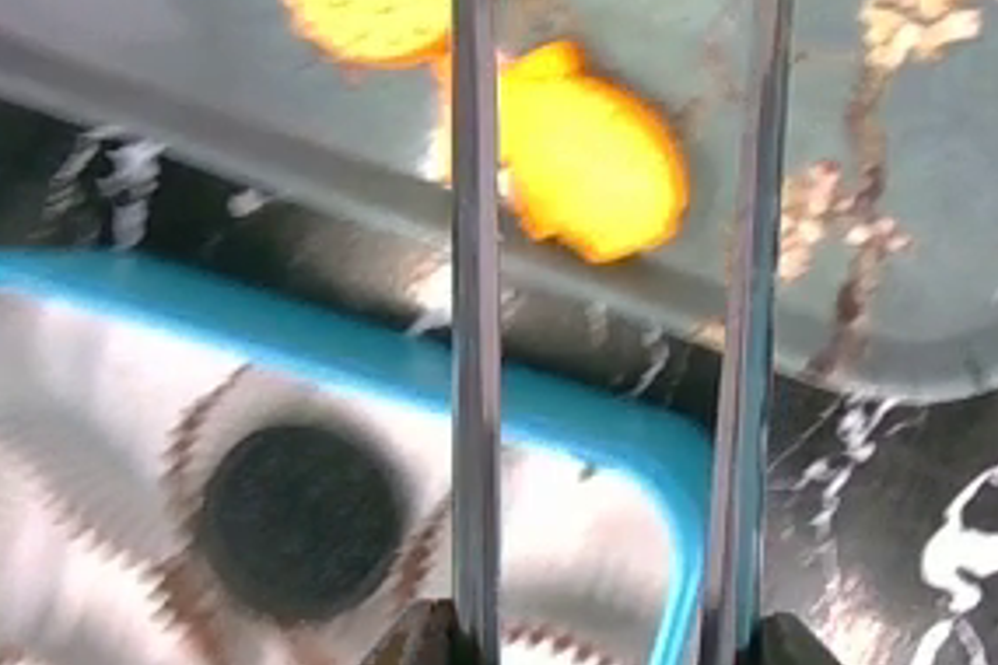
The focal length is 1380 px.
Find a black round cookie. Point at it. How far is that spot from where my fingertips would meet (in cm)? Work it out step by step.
Where the fingertips would meet: pixel (610, 635), depth ≈ 14.9 cm
Black round cookie: pixel (306, 519), depth ≈ 31.2 cm
Ahead = object depth − fingertip depth = 31.2 − 14.9 = 16.3 cm
Right of the fingertips ≈ -7.1 cm
Down from the fingertips ≈ -0.5 cm
Distance = √(ahead² + right² + down²) = √(16.3² + (-7.1)² + (-0.5)²) = 17.8 cm
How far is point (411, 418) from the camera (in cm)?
32.5
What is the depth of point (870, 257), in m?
0.298
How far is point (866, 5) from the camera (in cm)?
28.9
